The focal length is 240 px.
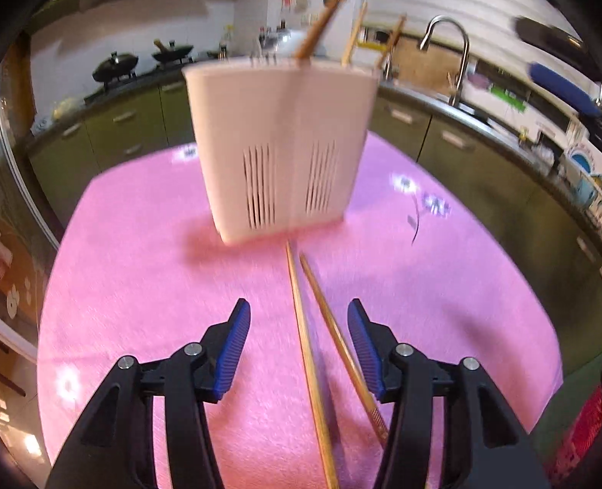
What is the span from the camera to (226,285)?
0.625ft

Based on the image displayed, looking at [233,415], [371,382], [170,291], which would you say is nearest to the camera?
[371,382]

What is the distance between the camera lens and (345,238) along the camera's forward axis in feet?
0.78

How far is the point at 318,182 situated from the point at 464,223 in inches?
9.17

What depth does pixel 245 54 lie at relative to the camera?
4.527ft

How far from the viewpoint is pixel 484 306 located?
189 millimetres

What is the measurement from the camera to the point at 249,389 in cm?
13.6

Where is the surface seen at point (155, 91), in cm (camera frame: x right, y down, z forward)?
(-82.0, -87.1, 93.1)

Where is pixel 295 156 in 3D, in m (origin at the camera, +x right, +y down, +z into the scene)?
(-0.004, -0.068, 0.173)

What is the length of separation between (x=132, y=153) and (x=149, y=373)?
4.886 feet

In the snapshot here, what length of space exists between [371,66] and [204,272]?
4.790 ft

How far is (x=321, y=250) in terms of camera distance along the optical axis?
224 millimetres

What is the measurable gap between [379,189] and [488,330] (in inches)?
8.91

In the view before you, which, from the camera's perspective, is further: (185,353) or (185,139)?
(185,139)

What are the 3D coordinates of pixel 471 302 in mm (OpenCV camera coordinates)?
(178, 59, 192)

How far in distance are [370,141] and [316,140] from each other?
12.44 inches

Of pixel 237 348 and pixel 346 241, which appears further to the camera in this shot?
pixel 346 241

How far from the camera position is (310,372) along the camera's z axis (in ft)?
0.47

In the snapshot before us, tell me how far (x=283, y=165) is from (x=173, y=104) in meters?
1.40

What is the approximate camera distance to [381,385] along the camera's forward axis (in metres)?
0.06

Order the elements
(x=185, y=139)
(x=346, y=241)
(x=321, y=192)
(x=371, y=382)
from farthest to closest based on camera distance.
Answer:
(x=185, y=139)
(x=346, y=241)
(x=321, y=192)
(x=371, y=382)

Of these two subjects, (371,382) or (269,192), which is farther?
(269,192)

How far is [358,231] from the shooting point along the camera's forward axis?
0.25m
